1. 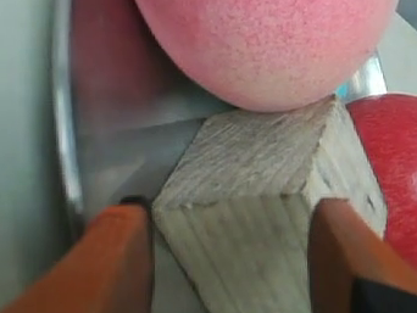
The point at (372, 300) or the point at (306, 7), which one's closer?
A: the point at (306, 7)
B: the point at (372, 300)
B
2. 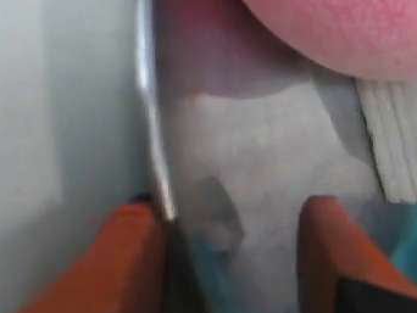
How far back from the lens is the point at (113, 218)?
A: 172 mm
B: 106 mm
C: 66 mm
B
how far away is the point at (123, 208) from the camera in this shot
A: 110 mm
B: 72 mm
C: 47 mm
A
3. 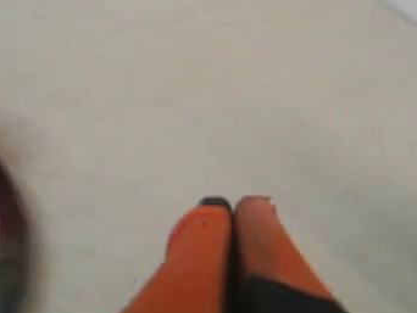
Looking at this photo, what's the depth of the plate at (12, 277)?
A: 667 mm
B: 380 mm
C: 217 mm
B
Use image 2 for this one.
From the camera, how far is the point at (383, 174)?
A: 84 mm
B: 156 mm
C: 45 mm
B
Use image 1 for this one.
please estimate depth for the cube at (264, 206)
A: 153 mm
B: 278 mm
A
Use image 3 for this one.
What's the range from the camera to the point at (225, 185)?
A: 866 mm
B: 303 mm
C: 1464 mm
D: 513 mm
D
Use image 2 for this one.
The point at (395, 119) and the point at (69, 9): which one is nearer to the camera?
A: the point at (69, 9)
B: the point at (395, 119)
A
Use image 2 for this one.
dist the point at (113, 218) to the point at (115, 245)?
11 mm
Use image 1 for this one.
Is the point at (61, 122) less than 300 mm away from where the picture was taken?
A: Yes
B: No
A
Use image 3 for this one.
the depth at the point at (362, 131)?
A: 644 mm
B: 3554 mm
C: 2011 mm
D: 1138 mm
A
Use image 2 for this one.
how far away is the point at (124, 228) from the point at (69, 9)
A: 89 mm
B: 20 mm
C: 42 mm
C
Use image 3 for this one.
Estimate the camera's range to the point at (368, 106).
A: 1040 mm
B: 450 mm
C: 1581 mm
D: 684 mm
D
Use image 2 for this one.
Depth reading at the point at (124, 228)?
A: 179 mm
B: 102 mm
B
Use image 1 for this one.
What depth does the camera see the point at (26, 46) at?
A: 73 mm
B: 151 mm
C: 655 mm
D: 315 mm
B
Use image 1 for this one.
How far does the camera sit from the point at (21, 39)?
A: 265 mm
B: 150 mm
B
